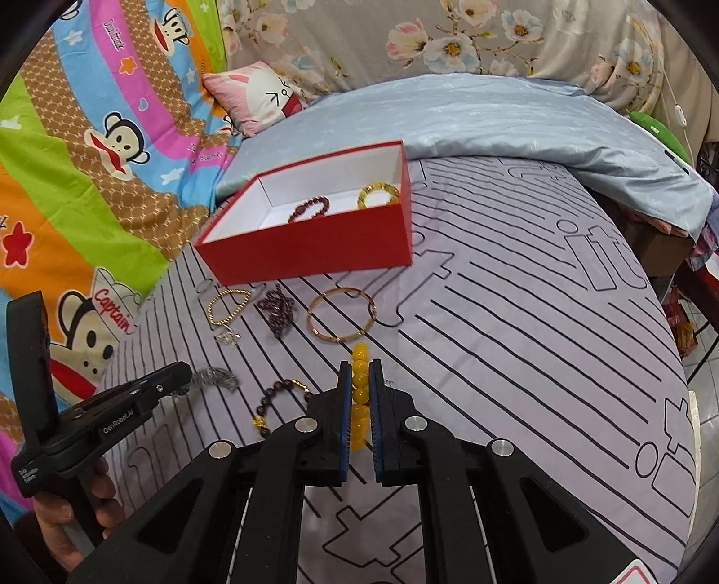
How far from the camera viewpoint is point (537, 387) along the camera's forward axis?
150 millimetres

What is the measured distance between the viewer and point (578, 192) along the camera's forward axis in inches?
10.62

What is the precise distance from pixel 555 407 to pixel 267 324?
244 millimetres

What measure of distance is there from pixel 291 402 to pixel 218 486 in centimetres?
14.6

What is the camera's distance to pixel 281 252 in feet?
0.838

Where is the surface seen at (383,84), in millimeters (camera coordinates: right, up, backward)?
(89, 858, -850)

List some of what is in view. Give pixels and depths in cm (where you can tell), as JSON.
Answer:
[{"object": "yellow bead bracelet", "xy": [360, 395]}, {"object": "light blue blanket", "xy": [494, 126], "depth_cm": 39.0}, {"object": "red box", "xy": [315, 245], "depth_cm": 24.5}, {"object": "dark red bead bracelet", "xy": [310, 209]}, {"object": "pink pillow", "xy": [265, 97], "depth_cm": 79.0}, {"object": "cartoon-print quilt", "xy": [90, 157]}]

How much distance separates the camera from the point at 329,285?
0.262m

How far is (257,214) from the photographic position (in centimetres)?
38.2

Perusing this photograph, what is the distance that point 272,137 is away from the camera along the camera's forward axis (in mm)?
685

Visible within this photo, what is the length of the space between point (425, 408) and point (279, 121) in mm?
1104

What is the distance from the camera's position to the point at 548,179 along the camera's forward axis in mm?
300

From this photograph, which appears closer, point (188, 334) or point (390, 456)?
point (390, 456)

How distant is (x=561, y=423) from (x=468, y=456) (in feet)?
0.388

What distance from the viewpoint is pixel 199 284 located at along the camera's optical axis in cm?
33.0

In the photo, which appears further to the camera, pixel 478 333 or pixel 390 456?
pixel 478 333

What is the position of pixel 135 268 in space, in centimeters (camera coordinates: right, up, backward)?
(-38.7, 5.8, -36.0)

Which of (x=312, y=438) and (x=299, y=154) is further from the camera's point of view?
(x=299, y=154)
